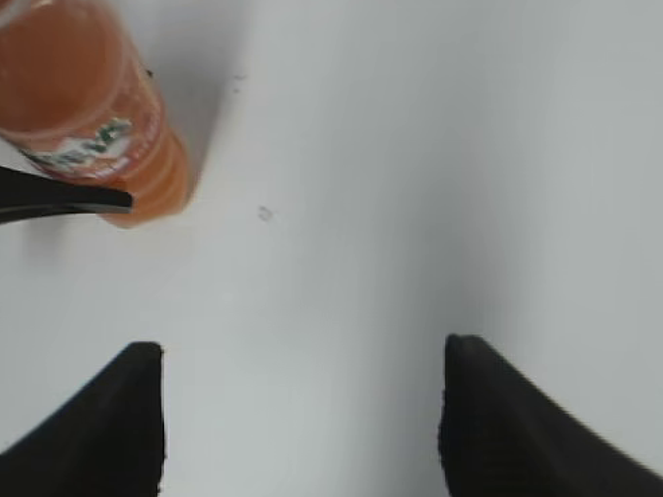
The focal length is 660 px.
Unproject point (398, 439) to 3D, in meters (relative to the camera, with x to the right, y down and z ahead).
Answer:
(0.037, 0.107, 0.368)

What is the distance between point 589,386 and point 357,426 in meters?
0.130

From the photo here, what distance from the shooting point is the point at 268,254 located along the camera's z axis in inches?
14.93

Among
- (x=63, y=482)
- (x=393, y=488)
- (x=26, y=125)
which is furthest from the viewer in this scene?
(x=393, y=488)

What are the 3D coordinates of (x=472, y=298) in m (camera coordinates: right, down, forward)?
(0.080, 0.029, 0.376)

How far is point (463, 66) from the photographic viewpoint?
0.390 meters

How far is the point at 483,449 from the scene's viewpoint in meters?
0.097

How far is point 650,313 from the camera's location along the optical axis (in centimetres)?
37.4

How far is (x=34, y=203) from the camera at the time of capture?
0.892 feet

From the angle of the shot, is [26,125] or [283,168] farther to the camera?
[283,168]

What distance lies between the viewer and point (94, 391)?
0.314 feet

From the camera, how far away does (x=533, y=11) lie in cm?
39.3

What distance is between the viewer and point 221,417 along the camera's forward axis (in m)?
0.370

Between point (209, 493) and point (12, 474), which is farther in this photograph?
point (209, 493)

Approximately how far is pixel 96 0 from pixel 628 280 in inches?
12.22

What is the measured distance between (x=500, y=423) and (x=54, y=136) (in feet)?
0.539

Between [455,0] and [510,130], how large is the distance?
0.085m

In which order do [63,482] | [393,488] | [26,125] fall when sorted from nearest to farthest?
[63,482] → [26,125] → [393,488]

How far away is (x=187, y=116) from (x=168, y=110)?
0.038ft

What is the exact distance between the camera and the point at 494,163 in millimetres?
384

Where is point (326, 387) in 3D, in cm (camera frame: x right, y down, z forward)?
(-0.3, 7.9, 37.1)

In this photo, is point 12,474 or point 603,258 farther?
point 603,258

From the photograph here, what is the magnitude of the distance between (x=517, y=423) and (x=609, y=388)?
315 millimetres
